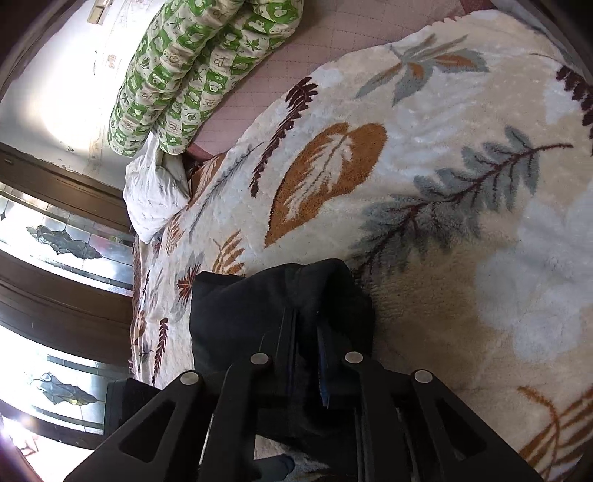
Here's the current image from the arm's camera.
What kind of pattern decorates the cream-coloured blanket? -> Leaves and fern-like fronds
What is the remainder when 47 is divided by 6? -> Five
Give me the range from the camera to the green patterned quilt seen at (193, 74). Give it in centimeters. -> 25.4
Give me the depth of the white pillow seen at (152, 193). Give it in centimeters. -> 50.6
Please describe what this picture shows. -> A dark gripper is positioned at a piece of black fabric lying on a leaf-patterned blanket, with green and white bedding and windows in the background.
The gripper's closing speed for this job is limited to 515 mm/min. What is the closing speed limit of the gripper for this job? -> The closing speed limit of the gripper is 515 mm/min.
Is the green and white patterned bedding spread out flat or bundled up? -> Bundled up
